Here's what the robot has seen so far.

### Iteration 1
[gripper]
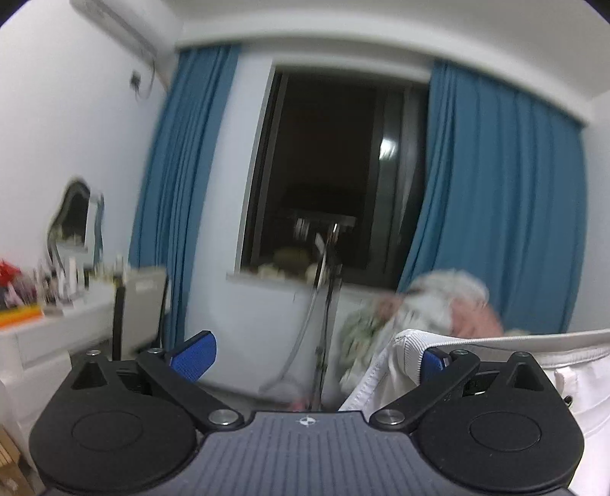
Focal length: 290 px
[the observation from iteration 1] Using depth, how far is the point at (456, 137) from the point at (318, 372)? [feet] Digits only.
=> 5.0

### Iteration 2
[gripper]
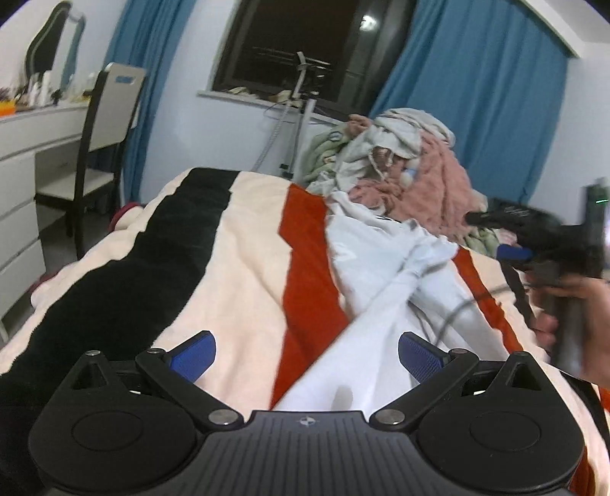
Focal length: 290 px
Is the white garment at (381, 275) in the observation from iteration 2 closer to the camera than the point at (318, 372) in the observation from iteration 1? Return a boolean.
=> True
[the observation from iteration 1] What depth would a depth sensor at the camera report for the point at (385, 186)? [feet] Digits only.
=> 5.5
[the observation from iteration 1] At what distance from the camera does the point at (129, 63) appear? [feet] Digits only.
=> 3.6
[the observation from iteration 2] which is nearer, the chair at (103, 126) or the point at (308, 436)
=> point at (308, 436)
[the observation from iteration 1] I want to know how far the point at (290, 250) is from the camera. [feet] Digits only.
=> 5.8
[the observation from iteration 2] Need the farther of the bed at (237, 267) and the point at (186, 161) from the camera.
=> point at (186, 161)
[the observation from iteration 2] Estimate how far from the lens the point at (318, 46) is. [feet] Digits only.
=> 4.5
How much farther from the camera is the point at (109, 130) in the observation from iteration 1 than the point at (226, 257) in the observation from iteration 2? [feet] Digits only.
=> 2.8
